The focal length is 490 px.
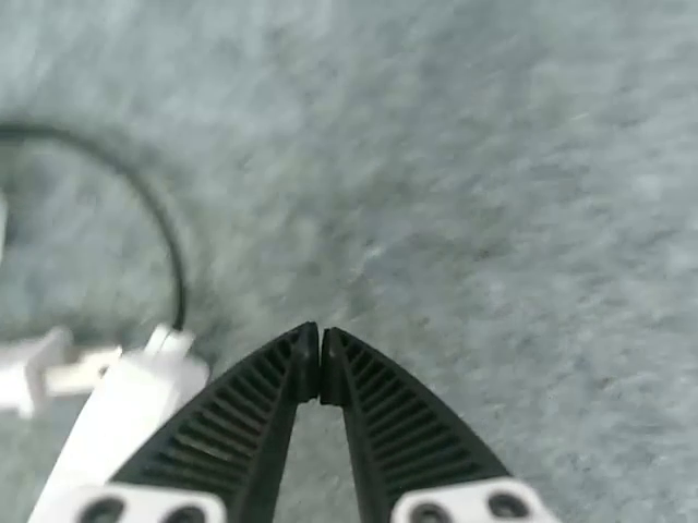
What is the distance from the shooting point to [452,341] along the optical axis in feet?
0.489

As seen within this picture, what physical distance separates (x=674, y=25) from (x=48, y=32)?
0.181m

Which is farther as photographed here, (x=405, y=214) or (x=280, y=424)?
(x=405, y=214)

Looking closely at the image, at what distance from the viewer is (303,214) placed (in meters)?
0.145

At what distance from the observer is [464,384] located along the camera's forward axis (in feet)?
0.492

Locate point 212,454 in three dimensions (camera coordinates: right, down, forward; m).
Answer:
(-0.026, 0.033, 0.085)

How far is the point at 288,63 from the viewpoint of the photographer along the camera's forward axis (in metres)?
0.141

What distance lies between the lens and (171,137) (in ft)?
0.466

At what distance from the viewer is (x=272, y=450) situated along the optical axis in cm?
9.4

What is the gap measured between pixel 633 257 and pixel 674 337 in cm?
2.8

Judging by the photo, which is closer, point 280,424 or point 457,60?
point 280,424

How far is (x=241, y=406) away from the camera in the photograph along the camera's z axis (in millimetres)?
97

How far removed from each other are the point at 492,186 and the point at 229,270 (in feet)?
0.269

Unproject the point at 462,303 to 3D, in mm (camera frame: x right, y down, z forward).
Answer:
(31, 13, 148)

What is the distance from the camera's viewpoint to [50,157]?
0.465ft

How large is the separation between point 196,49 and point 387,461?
0.121 m

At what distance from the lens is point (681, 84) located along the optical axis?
0.481 ft

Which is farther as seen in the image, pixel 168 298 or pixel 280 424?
pixel 168 298

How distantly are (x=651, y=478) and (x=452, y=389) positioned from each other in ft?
0.229

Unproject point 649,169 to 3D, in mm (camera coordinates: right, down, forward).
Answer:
(87, -28, 148)

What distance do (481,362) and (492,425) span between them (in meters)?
0.020
